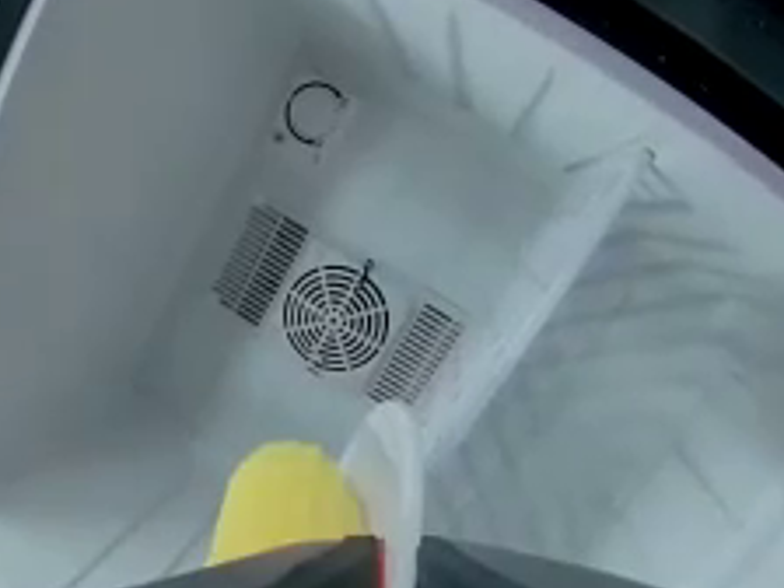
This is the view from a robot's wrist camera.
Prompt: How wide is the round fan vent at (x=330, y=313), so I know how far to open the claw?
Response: 8.0 cm

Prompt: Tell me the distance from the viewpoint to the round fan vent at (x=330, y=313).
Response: 38.9 cm

